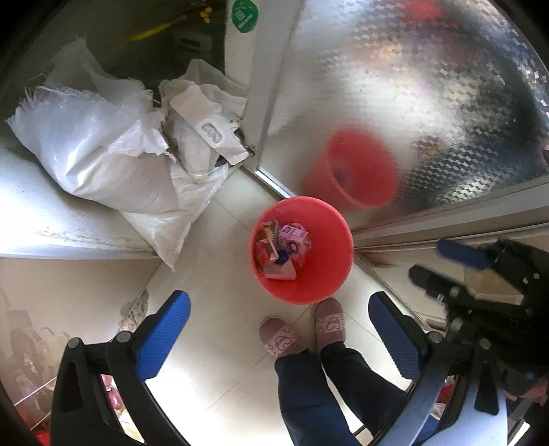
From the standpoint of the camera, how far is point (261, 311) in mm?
631

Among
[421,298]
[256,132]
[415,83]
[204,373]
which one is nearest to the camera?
[415,83]

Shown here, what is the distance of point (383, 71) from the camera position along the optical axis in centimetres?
14.3

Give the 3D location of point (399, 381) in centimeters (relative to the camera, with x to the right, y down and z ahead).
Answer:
(58.3, 72.6, 67.6)

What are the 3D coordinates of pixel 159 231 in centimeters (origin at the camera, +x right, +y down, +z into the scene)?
(-28.5, 0.3, 45.0)

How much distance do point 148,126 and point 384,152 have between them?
0.33m

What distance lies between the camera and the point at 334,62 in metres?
0.17

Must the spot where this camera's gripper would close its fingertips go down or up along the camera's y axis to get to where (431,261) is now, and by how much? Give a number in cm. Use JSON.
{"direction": "down", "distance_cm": 2.9}

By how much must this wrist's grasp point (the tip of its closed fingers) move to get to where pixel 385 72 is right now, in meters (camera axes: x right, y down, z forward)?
(0.107, -0.191, 0.012)

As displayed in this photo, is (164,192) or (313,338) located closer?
(164,192)

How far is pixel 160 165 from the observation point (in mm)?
355

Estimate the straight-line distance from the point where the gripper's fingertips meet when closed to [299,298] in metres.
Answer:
0.34

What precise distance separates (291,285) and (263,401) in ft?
1.65

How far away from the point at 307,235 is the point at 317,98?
0.40 m

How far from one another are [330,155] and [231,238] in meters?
0.42

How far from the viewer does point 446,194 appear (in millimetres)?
205

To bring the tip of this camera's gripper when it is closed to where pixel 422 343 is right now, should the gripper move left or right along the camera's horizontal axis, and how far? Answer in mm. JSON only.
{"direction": "right", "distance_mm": 57}

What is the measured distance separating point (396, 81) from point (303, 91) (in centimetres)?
13.6

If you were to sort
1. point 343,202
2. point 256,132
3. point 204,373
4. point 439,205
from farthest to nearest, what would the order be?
point 204,373 > point 343,202 > point 256,132 > point 439,205

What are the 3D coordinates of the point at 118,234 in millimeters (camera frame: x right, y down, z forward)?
(-311, 9, 322)

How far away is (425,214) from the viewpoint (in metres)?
0.26

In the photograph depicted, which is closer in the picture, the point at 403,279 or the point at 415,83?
the point at 415,83

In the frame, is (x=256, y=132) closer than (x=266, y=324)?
Yes

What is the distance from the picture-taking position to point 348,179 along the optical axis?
1.162 ft

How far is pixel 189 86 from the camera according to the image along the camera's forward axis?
26.4cm

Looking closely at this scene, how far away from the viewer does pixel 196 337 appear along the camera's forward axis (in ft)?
1.91

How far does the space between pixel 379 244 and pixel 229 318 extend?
0.49 meters
